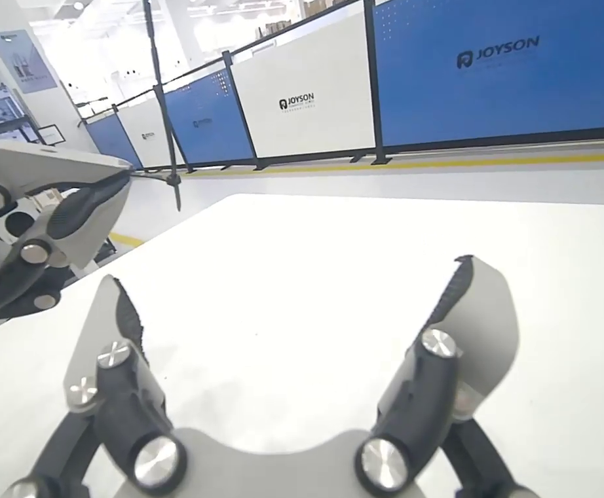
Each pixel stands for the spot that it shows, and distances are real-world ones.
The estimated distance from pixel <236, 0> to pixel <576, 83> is 6.4 m.
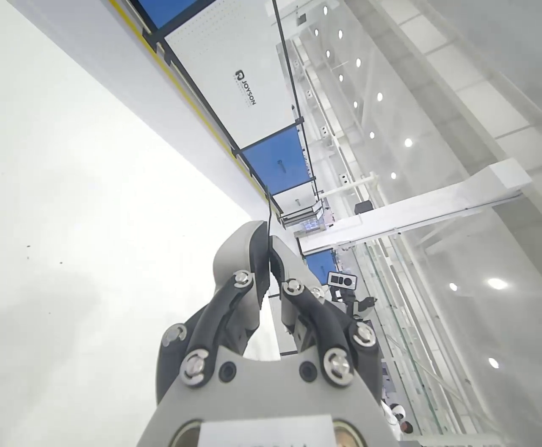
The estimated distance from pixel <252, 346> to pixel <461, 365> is 6.1 m.
